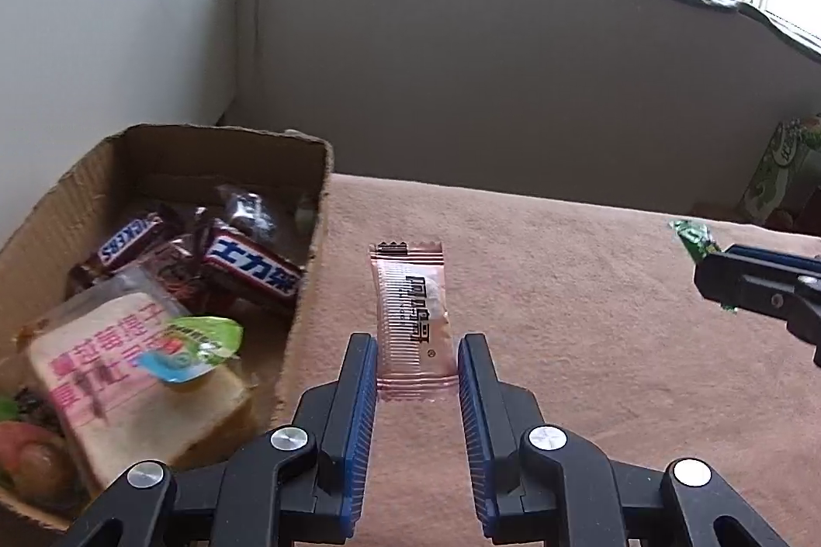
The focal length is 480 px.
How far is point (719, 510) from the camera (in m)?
0.06
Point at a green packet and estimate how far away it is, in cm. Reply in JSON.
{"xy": [693, 236], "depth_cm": 17.2}
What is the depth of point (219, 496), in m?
0.06
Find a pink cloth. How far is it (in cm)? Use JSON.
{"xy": [583, 330], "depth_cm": 29.3}
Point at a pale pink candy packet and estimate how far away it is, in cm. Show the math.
Position in the image: (412, 311)
Edges: (377, 320), (447, 316)
Span in pixels = √((447 − 377)² + (320 − 316)²) = 70 px
Real span ≈ 2.0 cm
Distance = focal length × real span ÷ span in pixels = 480 × 2.0 ÷ 70 = 13.7 cm
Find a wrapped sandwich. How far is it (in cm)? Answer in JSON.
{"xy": [140, 392], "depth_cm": 16.5}
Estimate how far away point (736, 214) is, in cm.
96.3
